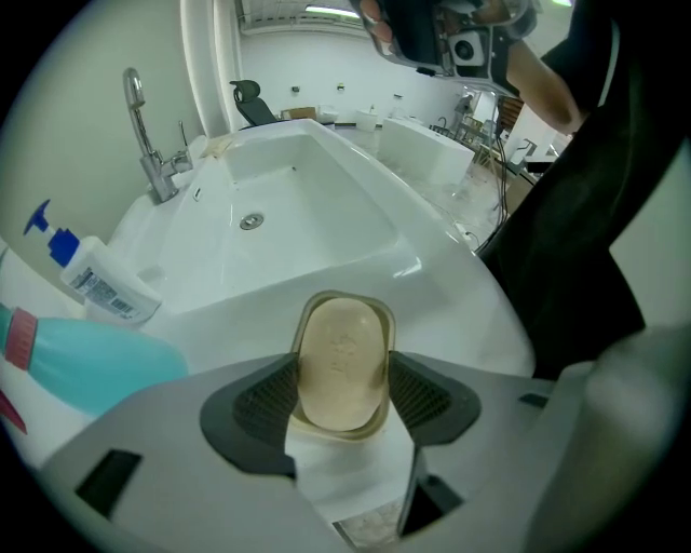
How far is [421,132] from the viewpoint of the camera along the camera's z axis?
5.125 ft

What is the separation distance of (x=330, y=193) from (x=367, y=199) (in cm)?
13.8

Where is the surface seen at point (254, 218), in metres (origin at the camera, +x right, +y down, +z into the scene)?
(-0.241, -0.155, 0.398)

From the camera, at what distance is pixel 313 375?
8.5 centimetres

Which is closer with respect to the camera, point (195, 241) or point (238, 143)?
point (195, 241)

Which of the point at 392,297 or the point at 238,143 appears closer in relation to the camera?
the point at 392,297

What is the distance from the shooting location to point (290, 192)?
460 mm

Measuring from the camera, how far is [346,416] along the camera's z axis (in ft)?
0.27

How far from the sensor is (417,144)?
1.64 meters

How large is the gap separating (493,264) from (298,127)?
2.476 feet

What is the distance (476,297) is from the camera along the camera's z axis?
0.516 feet

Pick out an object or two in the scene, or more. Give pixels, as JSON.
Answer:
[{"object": "shallow dish", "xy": [382, 315]}]

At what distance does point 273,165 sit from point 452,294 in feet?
2.16

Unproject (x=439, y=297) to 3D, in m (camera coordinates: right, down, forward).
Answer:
(0.114, 0.026, 0.173)

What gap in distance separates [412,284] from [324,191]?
0.34 metres

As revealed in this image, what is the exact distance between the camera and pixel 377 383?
0.286 ft

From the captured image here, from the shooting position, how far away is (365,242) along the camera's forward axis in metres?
0.28

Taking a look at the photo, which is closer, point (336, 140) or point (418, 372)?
point (418, 372)
